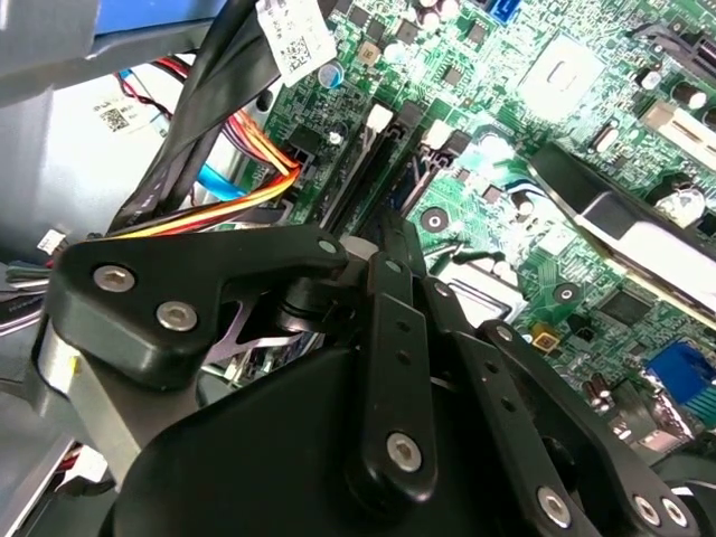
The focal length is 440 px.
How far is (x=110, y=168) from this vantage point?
0.666 feet

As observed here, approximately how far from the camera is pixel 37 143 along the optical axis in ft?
0.65

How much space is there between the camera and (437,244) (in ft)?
0.65

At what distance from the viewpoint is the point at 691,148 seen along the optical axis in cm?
15.6

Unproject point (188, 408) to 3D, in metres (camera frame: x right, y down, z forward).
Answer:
(-0.027, 0.023, 0.070)

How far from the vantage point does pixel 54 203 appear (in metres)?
0.21

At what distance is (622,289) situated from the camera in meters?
0.20

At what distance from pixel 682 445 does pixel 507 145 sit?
150 mm

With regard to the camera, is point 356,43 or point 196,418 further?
point 356,43

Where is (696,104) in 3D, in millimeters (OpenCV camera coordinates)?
(118, -56, 153)

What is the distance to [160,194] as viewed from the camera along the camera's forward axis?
0.439ft

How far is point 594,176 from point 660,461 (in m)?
0.15

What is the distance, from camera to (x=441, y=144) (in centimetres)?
15.5

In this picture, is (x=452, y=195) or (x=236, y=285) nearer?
(x=236, y=285)

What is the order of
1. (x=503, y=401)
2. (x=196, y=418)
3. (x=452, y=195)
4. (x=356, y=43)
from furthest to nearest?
(x=452, y=195) → (x=356, y=43) → (x=503, y=401) → (x=196, y=418)

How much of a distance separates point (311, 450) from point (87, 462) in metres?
0.15

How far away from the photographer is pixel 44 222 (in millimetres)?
220

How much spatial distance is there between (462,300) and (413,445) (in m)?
0.15

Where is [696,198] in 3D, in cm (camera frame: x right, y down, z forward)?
(13.6, -2.7, 17.5)

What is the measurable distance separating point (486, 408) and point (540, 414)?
29 mm

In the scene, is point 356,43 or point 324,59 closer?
point 324,59

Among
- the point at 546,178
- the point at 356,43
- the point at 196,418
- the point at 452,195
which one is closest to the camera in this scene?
the point at 196,418

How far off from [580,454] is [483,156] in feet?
0.39
